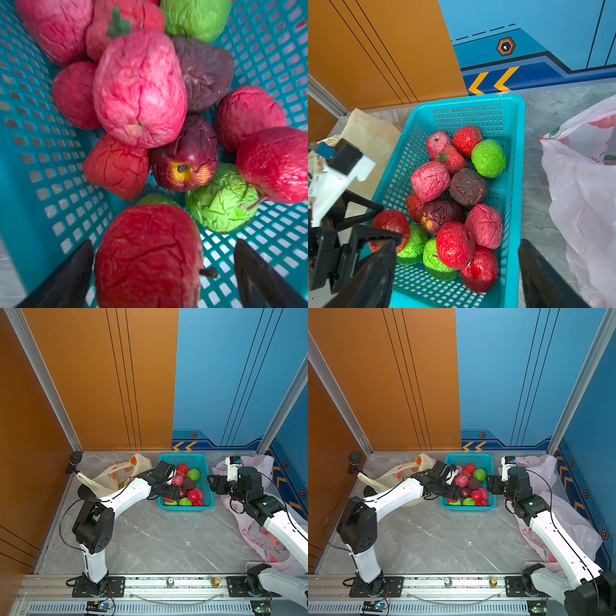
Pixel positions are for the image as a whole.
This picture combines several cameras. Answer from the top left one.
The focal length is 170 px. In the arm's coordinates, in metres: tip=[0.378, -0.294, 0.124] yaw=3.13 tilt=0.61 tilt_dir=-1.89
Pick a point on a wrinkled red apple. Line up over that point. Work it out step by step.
Wrinkled red apple: at (148, 256)
Where the gripper would land: (166, 249)
Gap right in the image ~ -0.011 m
Gap up in the image ~ 0.001 m
Image right, in the arm's axes = (cos(yaw), sin(yaw)) = (cos(3.13), sin(3.13)) = (-1.000, 0.012)
Image up, in the arm's axes = (-sin(yaw), cos(yaw)) = (-0.012, -1.000)
Move = gap right * image right + gap up * image up = -0.011 * (-1.000, 0.012) + 0.001 * (-0.012, -1.000) = (0.011, -0.001) m
Target = tip + move = (0.378, -0.294) + (0.011, -0.001) = (0.389, -0.295) m
Distance to move = sqrt(0.011**2 + (-0.001)**2) = 0.011 m
Lined up before moving (within 0.02 m)? 0.011 < 0.02, so yes
